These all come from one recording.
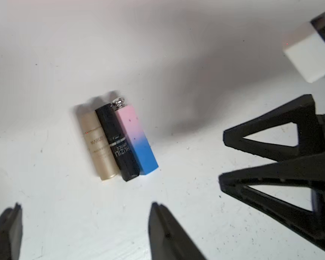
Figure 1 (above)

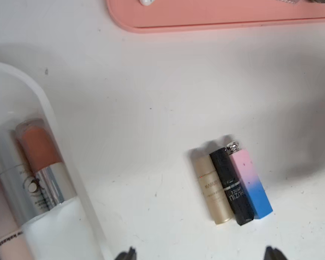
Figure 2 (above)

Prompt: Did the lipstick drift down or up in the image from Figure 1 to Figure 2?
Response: Down

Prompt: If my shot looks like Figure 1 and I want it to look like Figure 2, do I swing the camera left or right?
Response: Left

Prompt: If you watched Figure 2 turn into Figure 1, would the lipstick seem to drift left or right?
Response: Left

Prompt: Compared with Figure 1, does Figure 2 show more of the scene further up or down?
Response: Up

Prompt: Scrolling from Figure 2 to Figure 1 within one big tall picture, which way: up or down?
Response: Down

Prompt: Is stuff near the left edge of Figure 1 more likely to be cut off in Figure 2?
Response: No

